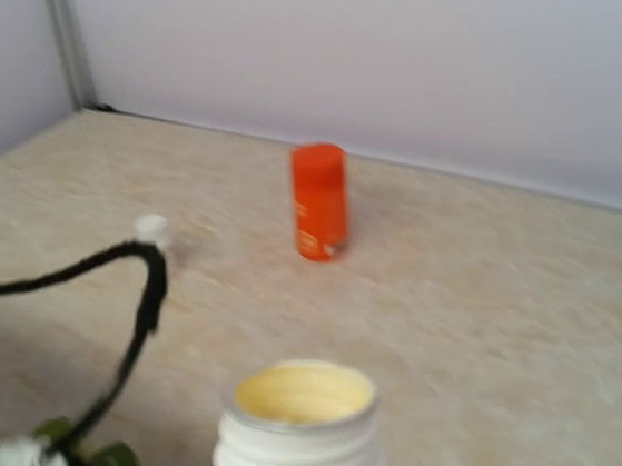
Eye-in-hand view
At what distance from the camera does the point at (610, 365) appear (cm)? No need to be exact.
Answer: 42 centimeters
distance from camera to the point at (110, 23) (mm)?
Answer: 884 millimeters
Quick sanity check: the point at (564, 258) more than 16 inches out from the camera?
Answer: yep
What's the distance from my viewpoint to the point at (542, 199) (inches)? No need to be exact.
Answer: 25 inches
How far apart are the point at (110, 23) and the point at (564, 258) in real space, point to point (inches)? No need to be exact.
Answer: 31 inches
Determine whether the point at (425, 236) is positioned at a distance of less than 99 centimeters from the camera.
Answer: yep
